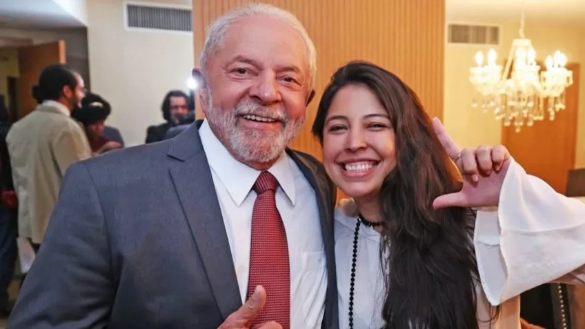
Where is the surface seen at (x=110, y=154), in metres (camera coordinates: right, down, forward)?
(-0.41, -0.02, 1.04)

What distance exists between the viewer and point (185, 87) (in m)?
4.93

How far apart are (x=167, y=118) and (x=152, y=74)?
1.04 m

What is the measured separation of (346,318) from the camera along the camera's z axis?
1.17 metres

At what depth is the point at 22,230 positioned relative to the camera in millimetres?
2979

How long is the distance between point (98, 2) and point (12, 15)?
2.60 ft

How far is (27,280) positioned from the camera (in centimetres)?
94

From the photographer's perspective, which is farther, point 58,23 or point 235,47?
point 58,23

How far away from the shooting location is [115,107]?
4.72 metres

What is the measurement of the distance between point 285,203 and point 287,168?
0.10 meters

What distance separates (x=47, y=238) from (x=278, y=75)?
607 mm

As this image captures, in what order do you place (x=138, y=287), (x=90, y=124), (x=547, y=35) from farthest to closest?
1. (x=547, y=35)
2. (x=90, y=124)
3. (x=138, y=287)

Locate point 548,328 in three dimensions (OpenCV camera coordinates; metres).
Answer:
(0.85, 0.54, 1.54)

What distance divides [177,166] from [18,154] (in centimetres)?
230

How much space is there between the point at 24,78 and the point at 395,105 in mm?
4519

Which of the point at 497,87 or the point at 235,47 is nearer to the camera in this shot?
the point at 235,47

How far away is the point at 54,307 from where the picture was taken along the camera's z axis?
35.7 inches

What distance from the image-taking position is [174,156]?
1060mm

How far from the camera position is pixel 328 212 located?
1.27 m

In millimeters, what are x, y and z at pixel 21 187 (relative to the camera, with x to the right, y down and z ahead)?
(-1701, 143, 2916)

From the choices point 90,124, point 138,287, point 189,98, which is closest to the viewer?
point 138,287

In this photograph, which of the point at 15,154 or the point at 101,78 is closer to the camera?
the point at 15,154

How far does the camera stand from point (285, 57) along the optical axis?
1.10 meters
